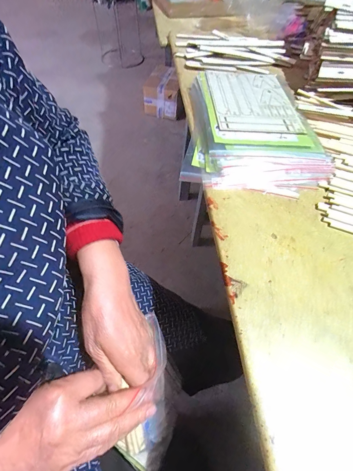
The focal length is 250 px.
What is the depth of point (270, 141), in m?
0.377
